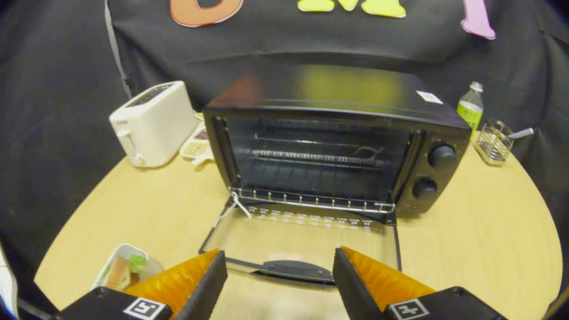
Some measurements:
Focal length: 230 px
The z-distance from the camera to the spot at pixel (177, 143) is 0.528 metres.
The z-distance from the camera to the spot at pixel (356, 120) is 0.240 metres.
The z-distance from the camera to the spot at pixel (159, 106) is 0.434 metres.
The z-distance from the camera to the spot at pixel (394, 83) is 0.327 metres.
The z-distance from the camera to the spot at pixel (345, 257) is 0.126 metres.
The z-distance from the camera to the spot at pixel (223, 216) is 0.354 metres.
